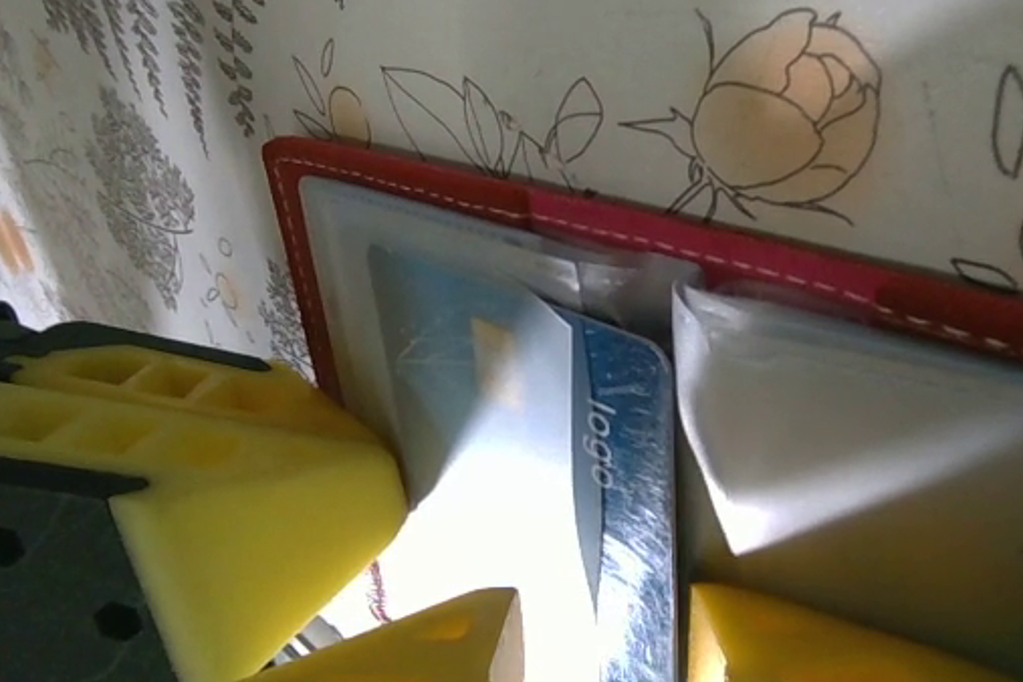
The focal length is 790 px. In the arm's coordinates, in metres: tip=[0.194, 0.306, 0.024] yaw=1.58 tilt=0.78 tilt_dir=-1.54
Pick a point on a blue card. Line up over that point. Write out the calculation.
Blue card: at (628, 485)
Where the gripper would land: (656, 582)
Error right in the picture ~ -0.005 m
Error up in the picture ~ 0.013 m
Picture right, in the arm's axes = (cos(yaw), sin(yaw)) = (cos(1.58), sin(1.58)) = (-0.009, 1.000)
Picture up, in the arm's axes = (-sin(yaw), cos(yaw)) = (-1.000, -0.009)
Move = error right * picture right + error up * picture up = -0.005 * (-0.009, 1.000) + 0.013 * (-1.000, -0.009) = (-0.013, -0.005) m
New position = tip + move = (0.194, 0.306) + (-0.013, -0.005) = (0.181, 0.301) m
Length of the move = sqrt((-0.013)**2 + (-0.005)**2) = 0.014 m
Lined up to begin with (within 0.02 m)? 0.014 < 0.02, so yes
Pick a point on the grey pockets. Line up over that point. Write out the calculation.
Grey pockets: at (915, 505)
Where the gripper would land: (656, 582)
Error right in the picture ~ 0.028 m
Error up in the picture ~ 0.027 m
Picture right, in the arm's axes = (cos(yaw), sin(yaw)) = (cos(1.58), sin(1.58)) = (-0.009, 1.000)
Picture up, in the arm's axes = (-sin(yaw), cos(yaw)) = (-1.000, -0.009)
Move = error right * picture right + error up * picture up = 0.028 * (-0.009, 1.000) + 0.027 * (-1.000, -0.009) = (-0.027, 0.028) m
New position = tip + move = (0.194, 0.306) + (-0.027, 0.028) = (0.167, 0.334) m
Length of the move = sqrt((-0.027)**2 + 0.028**2) = 0.039 m
Lined up to begin with (within 0.02 m)? 0.039 >= 0.02, so no
